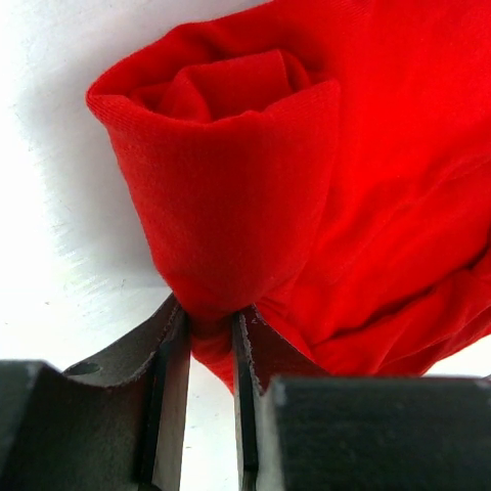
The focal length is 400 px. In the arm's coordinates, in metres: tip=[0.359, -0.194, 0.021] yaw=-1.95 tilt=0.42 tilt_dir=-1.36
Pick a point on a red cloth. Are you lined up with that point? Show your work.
Red cloth: pixel (422, 239)
Going straight down, the gripper lands at: (213, 295)
Offset right in the image ≈ 0.103 m
Offset up in the image ≈ -0.003 m
Image right, in the arm's axes = (cos(yaw), sin(yaw)) = (cos(-1.95), sin(-1.95)) = (-0.370, -0.929)
Image up, in the arm's axes = (-sin(yaw), cos(yaw)) = (0.929, -0.370)
Move = offset right × image right + offset up × image up = 0.103 × (-0.370, -0.929) + (-0.003) × (0.929, -0.370) = (-0.041, -0.095) m
Target = tip + move = (0.359, -0.194) + (-0.041, -0.095) = (0.318, -0.289) m
Distance to move = √((-0.041)² + (-0.095)²) = 0.103 m
Lined up (within 0.02 m)? 0.103 ≥ 0.02, so no
